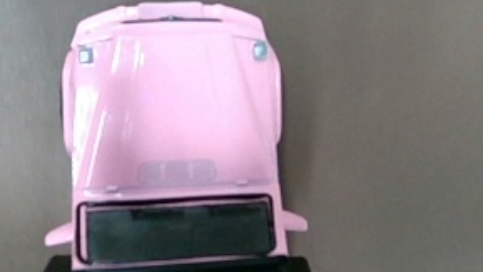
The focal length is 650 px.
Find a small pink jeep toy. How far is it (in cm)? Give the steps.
Position in the image: (171, 85)
Edges: (159, 4), (177, 260)
Span in the image = √((177 - 159)² + (260 - 4)²) = 257 px
True span ≈ 5.5 cm
Depth = focal length · true span / span in the image = 650 · 5.5 / 257 = 13.9 cm
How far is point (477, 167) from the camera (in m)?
0.18
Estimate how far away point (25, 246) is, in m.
0.17
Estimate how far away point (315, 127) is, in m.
0.17
